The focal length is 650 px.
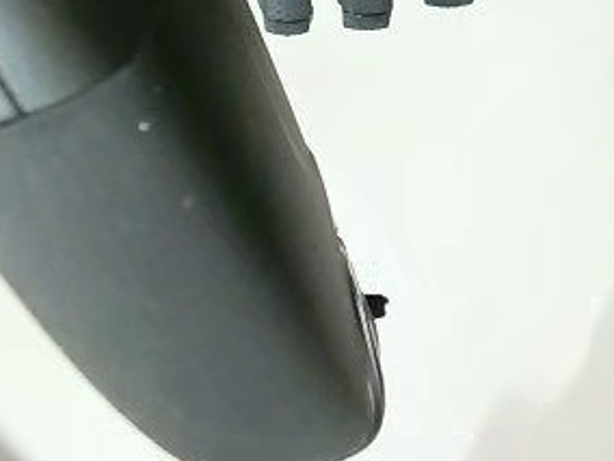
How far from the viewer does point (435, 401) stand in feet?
0.90

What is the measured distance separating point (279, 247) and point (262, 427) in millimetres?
25

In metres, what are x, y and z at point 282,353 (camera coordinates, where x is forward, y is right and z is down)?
(0.076, -0.003, 0.014)

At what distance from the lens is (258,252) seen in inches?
2.66

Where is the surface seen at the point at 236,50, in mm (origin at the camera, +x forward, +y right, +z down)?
(62, -7, -18)

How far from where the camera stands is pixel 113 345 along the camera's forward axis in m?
0.07

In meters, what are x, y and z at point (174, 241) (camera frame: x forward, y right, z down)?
(0.062, -0.013, 0.001)

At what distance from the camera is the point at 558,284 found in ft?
1.07

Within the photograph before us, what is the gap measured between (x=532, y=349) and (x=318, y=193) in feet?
0.84

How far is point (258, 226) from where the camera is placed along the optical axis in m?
0.07

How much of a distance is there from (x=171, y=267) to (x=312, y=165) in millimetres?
25

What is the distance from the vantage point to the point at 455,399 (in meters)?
0.28

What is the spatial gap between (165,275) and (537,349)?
0.28 metres

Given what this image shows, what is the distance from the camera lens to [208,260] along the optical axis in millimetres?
65

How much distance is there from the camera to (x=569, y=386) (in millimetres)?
312

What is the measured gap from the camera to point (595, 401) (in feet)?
1.04
